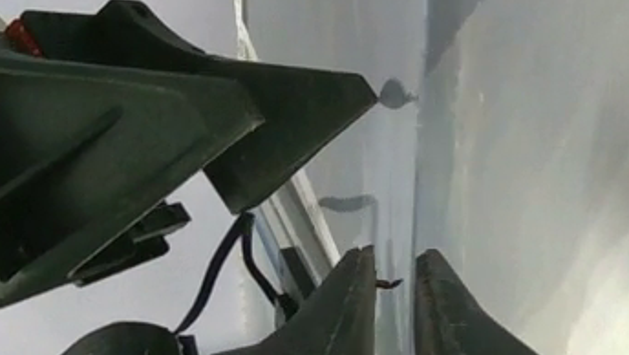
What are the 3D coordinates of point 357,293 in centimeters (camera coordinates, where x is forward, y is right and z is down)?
(11.6, 0.7, 1.7)

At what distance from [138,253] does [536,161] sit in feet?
0.494

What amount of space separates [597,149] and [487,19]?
0.055m

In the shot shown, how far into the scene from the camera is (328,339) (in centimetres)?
9.8

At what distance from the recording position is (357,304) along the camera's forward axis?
0.112 m

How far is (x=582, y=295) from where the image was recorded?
0.181m

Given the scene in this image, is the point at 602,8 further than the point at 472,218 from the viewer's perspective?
No

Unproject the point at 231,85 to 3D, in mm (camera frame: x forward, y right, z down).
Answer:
(203, -20, -23)

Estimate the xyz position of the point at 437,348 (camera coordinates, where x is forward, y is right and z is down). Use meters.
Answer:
(0.094, 0.015, 0.020)

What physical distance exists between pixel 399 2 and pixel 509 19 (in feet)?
0.248

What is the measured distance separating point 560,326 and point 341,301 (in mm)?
102

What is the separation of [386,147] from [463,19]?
0.088 meters

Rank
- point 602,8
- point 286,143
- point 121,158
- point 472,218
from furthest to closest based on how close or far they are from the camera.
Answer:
1. point 286,143
2. point 472,218
3. point 121,158
4. point 602,8

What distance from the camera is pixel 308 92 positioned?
0.957ft

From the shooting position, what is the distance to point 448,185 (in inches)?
9.73

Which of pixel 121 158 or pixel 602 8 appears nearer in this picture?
pixel 602 8

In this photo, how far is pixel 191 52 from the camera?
12.17 inches

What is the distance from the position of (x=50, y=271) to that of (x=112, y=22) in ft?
0.452

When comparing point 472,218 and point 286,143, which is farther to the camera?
point 286,143

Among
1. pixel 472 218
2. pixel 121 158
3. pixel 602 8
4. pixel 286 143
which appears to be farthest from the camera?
pixel 286 143

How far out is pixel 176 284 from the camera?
2.483 feet

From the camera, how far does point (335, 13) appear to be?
33.6 cm

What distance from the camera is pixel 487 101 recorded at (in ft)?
0.700
